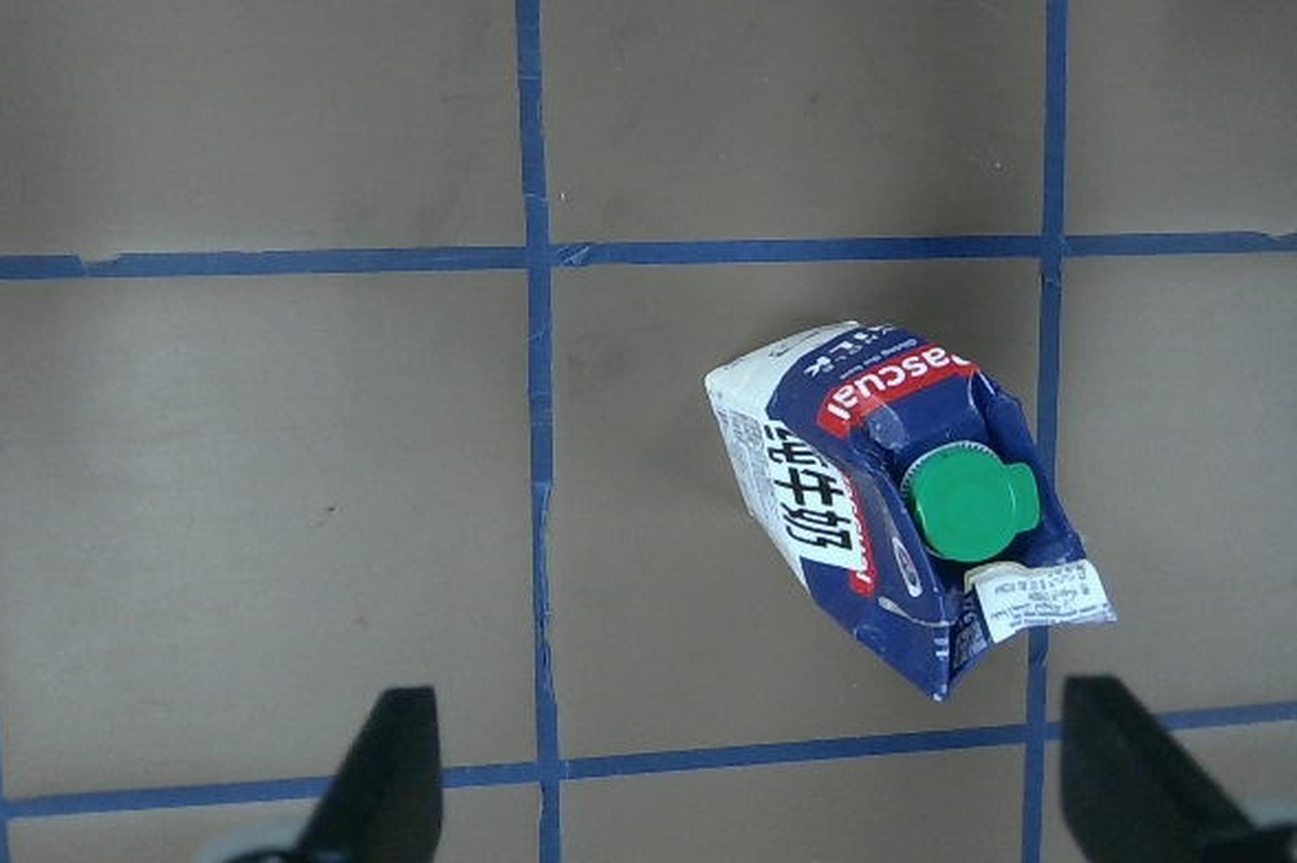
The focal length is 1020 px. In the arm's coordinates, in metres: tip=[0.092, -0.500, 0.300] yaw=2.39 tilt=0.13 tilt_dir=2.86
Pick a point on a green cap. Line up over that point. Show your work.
Green cap: pixel (967, 498)
Spot straight below the gripper: (618, 429)
Error right in the image ≈ 0.085 m
Error up in the image ≈ 0.004 m
Image right, in the arm's axes = (cos(yaw), sin(yaw)) = (cos(2.39), sin(2.39)) = (-0.731, 0.683)
Image up, in the arm's axes = (-sin(yaw), cos(yaw)) = (-0.683, -0.731)
Move = error right · image right + error up · image up = 0.085 · (-0.731, 0.683) + 0.004 · (-0.683, -0.731) = (-0.065, 0.055) m
New position = tip + move = (0.092, -0.500) + (-0.065, 0.055) = (0.027, -0.445) m
Length of the move = √((-0.065)² + 0.055²) = 0.085 m
Lined up already (within 0.02 m)? 0.085 ≥ 0.02, so no
